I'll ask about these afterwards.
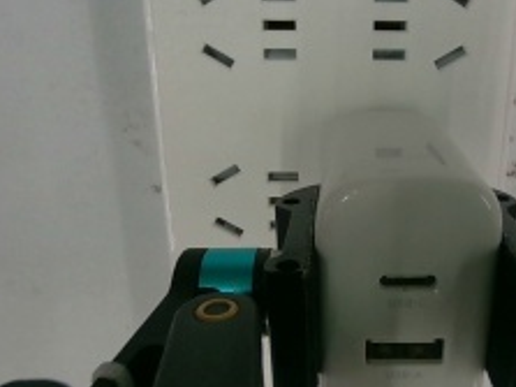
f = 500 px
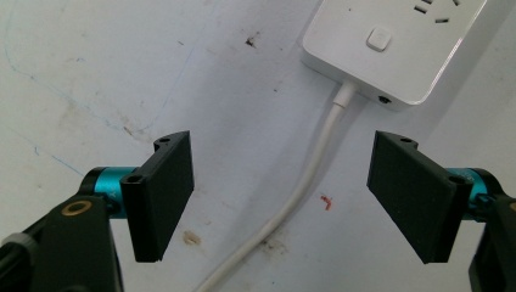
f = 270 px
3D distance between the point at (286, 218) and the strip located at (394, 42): 14.2 cm
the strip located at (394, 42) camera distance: 16.3 cm
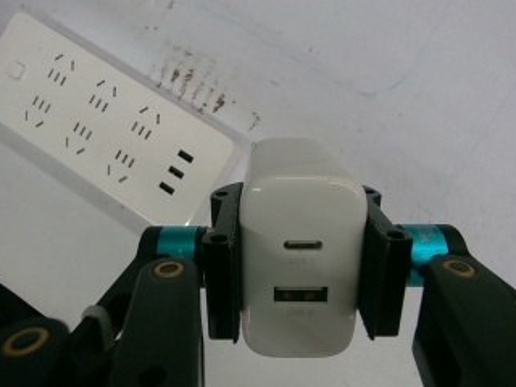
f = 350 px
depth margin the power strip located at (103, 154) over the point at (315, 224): 18.6 cm
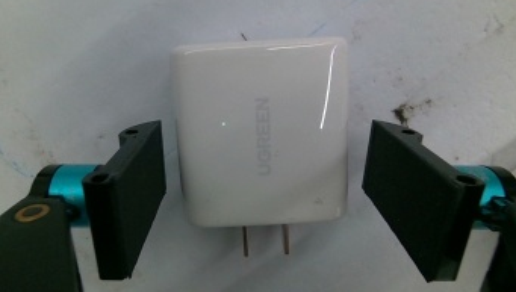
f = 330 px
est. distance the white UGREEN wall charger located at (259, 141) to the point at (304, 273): 6.3 cm
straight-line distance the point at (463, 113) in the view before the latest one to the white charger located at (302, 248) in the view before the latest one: 24.2 cm
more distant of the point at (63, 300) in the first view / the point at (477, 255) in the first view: The point at (63, 300) in the first view
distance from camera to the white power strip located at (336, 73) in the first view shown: 11.7 cm
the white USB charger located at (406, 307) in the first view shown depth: 8.2 cm
